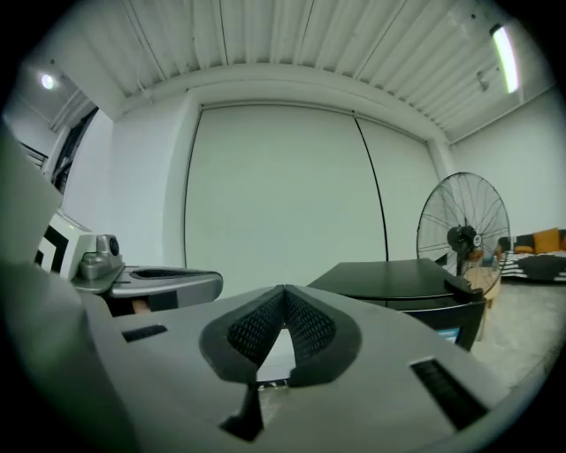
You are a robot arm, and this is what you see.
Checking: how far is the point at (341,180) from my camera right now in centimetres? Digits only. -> 113.1
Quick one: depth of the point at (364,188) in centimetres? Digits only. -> 115.9
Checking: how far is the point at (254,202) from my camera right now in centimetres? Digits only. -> 100.3
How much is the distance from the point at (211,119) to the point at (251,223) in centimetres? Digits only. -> 115.8
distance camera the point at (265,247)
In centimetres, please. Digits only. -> 97.3
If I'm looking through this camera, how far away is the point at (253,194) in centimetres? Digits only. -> 101.0
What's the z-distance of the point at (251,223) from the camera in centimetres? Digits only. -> 98.1
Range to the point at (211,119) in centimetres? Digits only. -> 105.3
